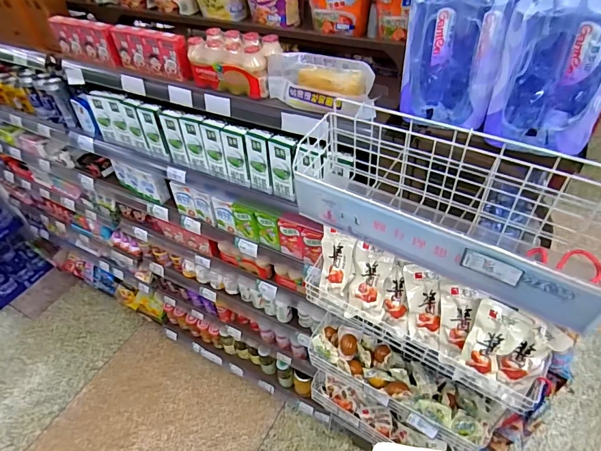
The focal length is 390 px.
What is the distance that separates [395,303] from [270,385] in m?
1.03

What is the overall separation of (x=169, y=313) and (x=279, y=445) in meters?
0.68

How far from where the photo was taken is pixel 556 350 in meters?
0.56

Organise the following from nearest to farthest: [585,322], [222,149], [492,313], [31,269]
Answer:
[585,322] → [492,313] → [222,149] → [31,269]

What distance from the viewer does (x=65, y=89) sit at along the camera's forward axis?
3.382 feet

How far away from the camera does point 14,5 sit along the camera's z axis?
0.96 meters

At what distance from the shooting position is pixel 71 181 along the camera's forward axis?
135.8cm

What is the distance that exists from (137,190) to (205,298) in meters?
0.49

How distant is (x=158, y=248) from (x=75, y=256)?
765 mm

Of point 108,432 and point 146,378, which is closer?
point 108,432

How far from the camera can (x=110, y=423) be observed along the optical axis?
5.112 ft

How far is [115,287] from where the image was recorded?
1772 mm

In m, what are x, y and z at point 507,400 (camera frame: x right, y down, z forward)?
(0.322, 0.272, 0.611)

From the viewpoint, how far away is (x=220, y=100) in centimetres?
78.6

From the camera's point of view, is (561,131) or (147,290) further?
(147,290)

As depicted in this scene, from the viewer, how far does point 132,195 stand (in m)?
1.24

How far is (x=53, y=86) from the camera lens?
3.387 ft

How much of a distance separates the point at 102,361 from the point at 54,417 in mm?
257

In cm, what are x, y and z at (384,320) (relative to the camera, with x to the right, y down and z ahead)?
(15.1, 17.1, 70.4)

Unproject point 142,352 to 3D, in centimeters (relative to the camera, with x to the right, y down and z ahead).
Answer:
(-71.1, 57.3, 176.6)

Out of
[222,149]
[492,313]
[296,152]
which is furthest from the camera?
[222,149]

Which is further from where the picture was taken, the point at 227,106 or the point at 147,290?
the point at 147,290

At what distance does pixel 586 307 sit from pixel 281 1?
0.78 meters
